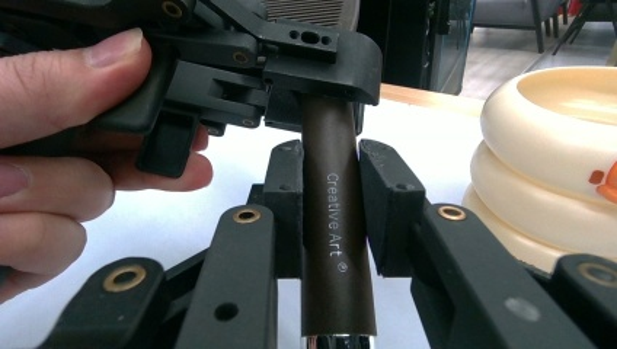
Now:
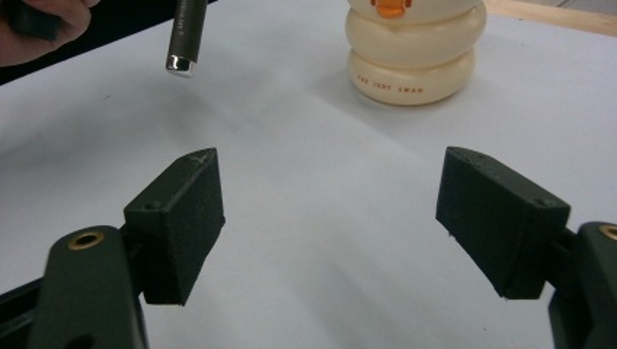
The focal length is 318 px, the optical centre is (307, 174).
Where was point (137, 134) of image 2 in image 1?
out of view
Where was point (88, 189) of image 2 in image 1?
out of view
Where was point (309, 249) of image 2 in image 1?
out of view
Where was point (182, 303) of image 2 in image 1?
on the gripper
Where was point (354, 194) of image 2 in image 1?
out of view
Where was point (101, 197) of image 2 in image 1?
out of view
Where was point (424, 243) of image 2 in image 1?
out of view
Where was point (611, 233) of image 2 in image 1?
on the gripper
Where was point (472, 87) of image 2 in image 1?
out of view
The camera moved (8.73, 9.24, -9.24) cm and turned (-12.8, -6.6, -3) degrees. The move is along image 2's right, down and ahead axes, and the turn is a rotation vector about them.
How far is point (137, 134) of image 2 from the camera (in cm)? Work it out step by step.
In image 1: out of view, so can't triangulate
Estimated depth ≈ 27.8 cm
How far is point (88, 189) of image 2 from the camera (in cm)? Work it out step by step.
In image 1: out of view, so can't triangulate
Estimated depth ≈ 23.7 cm
